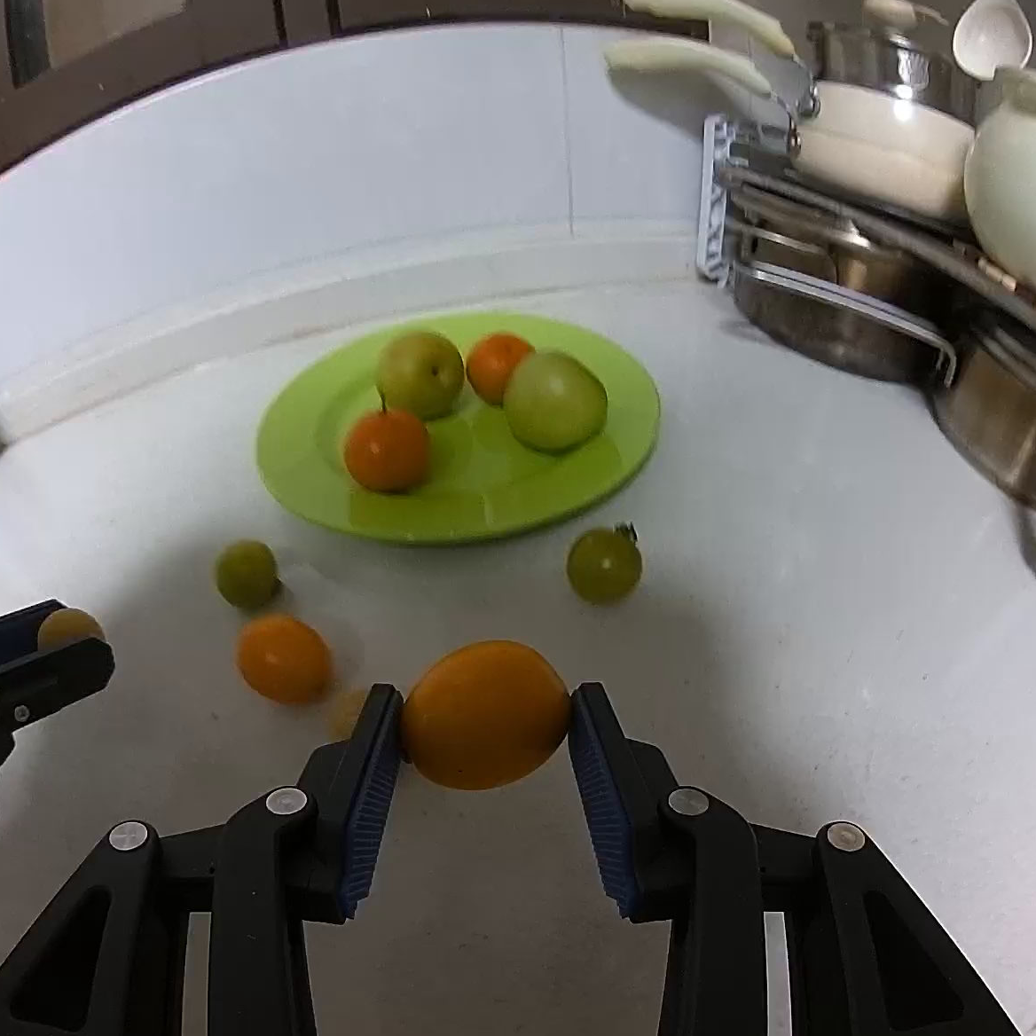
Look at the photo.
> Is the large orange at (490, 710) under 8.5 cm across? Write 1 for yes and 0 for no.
1
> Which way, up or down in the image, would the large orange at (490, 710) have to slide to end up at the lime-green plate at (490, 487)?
up
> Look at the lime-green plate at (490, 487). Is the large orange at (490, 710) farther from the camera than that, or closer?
closer
